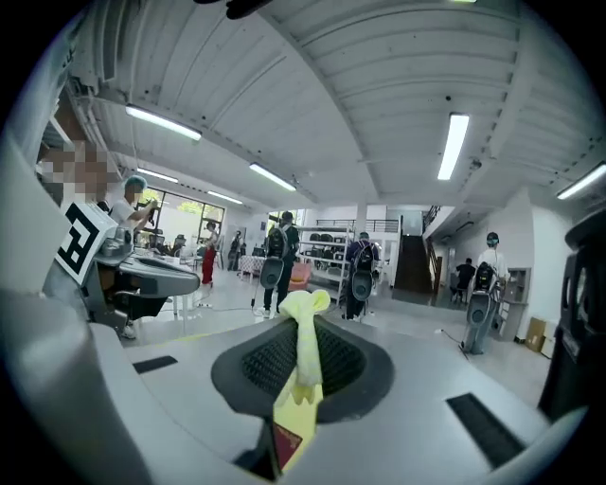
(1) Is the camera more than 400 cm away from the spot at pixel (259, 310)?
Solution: no
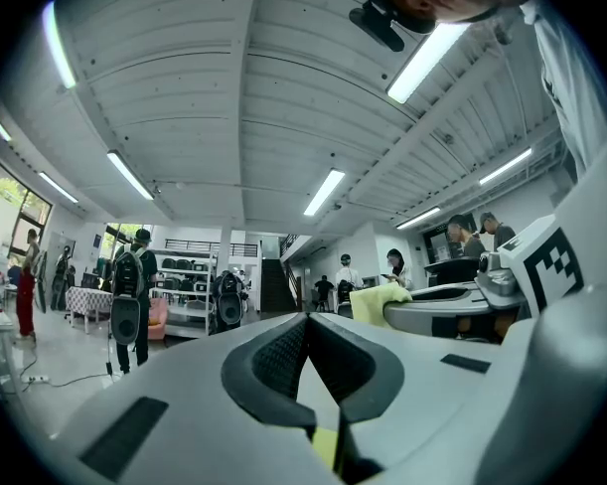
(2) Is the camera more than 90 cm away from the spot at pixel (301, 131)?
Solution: yes
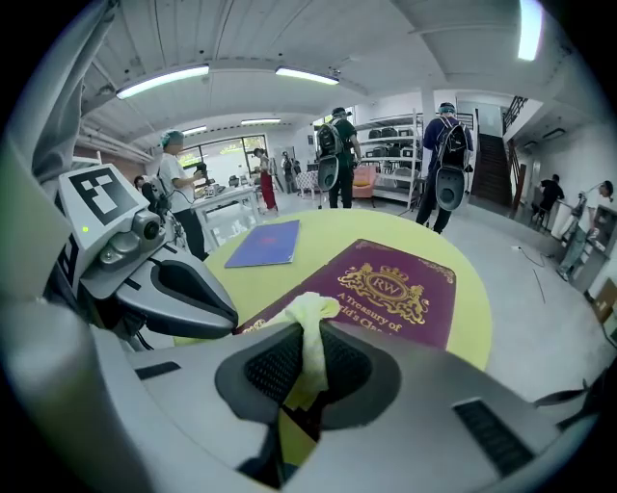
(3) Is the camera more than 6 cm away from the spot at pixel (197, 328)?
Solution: yes
